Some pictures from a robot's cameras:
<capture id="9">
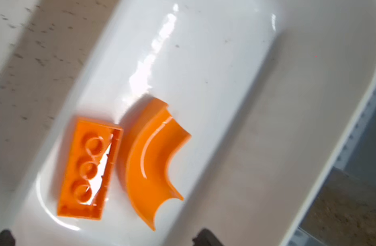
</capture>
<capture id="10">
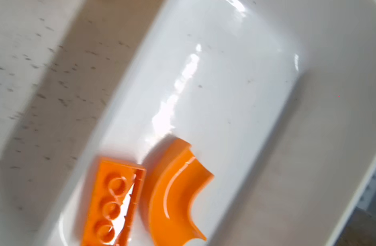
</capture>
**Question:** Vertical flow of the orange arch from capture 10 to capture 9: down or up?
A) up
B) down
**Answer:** A)

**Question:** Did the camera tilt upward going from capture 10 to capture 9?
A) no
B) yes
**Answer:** A)

